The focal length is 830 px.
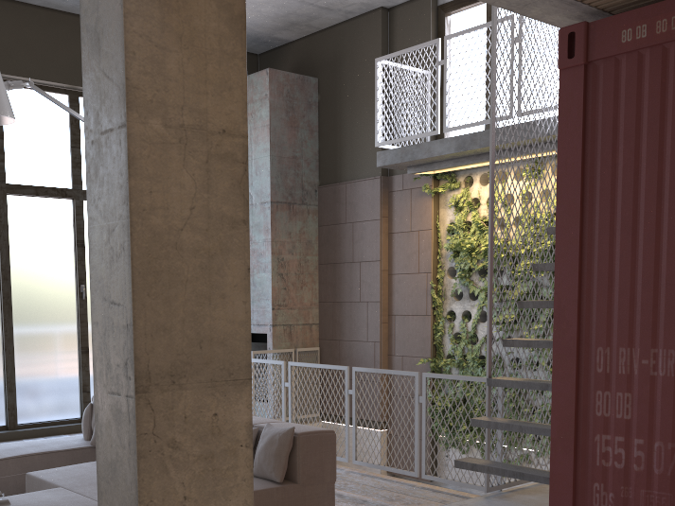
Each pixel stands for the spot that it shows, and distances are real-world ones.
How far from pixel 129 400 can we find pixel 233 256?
2.27 feet

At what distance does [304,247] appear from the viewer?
11093 mm

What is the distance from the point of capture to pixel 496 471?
5790mm

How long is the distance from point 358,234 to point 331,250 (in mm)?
529

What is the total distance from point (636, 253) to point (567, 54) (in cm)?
123

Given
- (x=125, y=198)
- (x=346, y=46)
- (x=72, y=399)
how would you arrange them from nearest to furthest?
(x=125, y=198) → (x=72, y=399) → (x=346, y=46)

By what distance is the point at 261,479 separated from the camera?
5255 millimetres

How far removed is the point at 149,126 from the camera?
3032 mm

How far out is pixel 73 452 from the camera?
21.5 feet

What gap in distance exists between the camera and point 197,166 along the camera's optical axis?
3.16 metres

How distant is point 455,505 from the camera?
6.05 m

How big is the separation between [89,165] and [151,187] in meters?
0.33

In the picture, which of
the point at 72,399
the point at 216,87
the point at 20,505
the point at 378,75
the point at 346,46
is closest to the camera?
the point at 216,87

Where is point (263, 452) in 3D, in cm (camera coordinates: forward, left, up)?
(521, 47, -128)

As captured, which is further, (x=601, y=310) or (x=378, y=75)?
(x=378, y=75)

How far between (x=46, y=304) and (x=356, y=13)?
5.23 metres

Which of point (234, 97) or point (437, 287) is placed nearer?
point (234, 97)

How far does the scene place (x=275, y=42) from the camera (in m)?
11.8

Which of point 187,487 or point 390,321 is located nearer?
point 187,487

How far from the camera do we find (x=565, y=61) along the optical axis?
16.8 feet

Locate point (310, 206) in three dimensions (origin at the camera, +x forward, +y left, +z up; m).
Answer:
(11.20, 0.37, 0.60)

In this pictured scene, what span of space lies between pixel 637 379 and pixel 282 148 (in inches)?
275

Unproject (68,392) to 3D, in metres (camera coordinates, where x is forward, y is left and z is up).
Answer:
(10.27, 3.42, -1.76)
